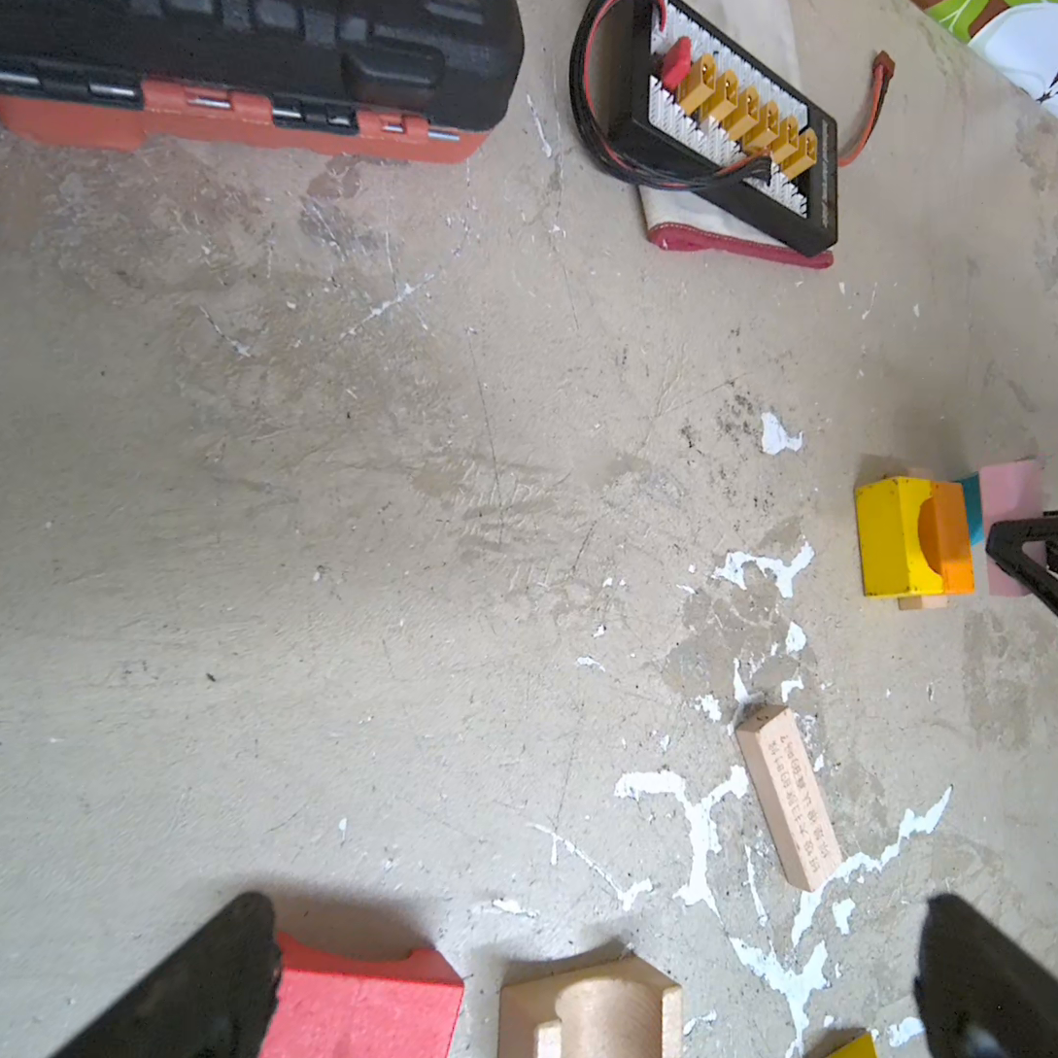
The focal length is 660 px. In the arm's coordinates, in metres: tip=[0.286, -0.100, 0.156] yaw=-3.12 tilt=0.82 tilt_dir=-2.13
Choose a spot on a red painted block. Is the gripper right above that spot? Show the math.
Red painted block: pixel (358, 1040)
Where the gripper would land: (366, 808)
Error right in the image: about -0.005 m
Error up in the image: about -0.055 m
Image right, in the arm's axes = (cos(yaw), sin(yaw)) = (cos(-3.12), sin(-3.12)) = (-1.000, -0.022)
Image up, in the arm's axes = (-sin(yaw), cos(yaw)) = (0.022, -1.000)
Move = error right * image right + error up * image up = -0.005 * (-1.000, -0.022) + (-0.055) * (0.022, -1.000) = (0.004, 0.055) m
Goal = tip + move = (0.286, -0.100) + (0.004, 0.055) = (0.290, -0.045) m
Length of the move = sqrt(0.004^2 + 0.055^2) = 0.055 m
Lined up (within 0.02 m)? 0.055 >= 0.02, so no
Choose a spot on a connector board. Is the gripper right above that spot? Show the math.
Connector board: pixel (728, 113)
Where the gripper would land: (366, 808)
Error right in the image: about 0.133 m
Error up in the image: about 0.280 m
Image right, in the arm's axes = (cos(yaw), sin(yaw)) = (cos(-3.12), sin(-3.12)) = (-1.000, -0.022)
Image up, in the arm's axes = (-sin(yaw), cos(yaw)) = (0.022, -1.000)
Move = error right * image right + error up * image up = 0.133 * (-1.000, -0.022) + 0.280 * (0.022, -1.000) = (-0.127, -0.283) m
Goal = tip + move = (0.286, -0.100) + (-0.127, -0.283) = (0.159, -0.383) m
Length of the move = sqrt((-0.127)^2 + (-0.283)^2) = 0.310 m
Lined up (within 0.02 m)? 0.310 >= 0.02, so no
